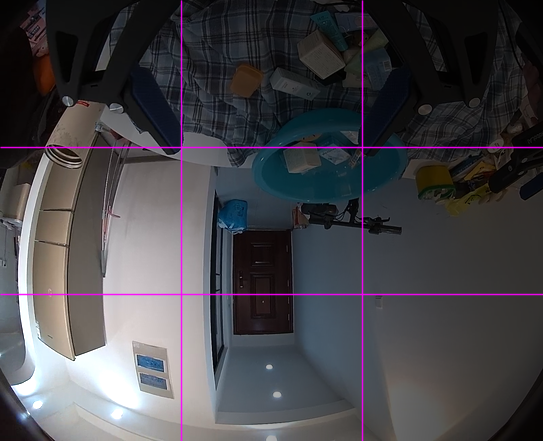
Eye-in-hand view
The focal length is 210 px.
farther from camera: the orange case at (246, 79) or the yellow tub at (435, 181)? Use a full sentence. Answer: Ranking the orange case at (246, 79) and the yellow tub at (435, 181) by depth, the farther comes out as the yellow tub.
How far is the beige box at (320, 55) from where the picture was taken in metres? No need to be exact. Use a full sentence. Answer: The range from the camera to the beige box at (320, 55) is 0.20 m.
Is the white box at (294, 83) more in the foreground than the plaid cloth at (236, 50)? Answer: Nope
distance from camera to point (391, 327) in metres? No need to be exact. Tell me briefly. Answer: In camera coordinates, point (391, 327) has a depth of 1.07 m.
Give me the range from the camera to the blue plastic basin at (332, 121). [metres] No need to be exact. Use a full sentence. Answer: Measured from the camera, the blue plastic basin at (332, 121) is 0.28 m away.
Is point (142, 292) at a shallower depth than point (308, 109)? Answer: Nope
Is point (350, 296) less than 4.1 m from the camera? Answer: Yep
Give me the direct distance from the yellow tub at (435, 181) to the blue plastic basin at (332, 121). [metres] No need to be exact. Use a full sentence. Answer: The straight-line distance between the yellow tub at (435, 181) and the blue plastic basin at (332, 121) is 0.48 m.
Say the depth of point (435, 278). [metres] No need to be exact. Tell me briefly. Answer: The distance from the camera to point (435, 278) is 0.79 m.
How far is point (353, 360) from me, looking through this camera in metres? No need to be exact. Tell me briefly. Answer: Point (353, 360) appears at a camera distance of 1.43 m.
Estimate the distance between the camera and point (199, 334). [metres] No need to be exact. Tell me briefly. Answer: The camera is separated from point (199, 334) by 1.28 m.
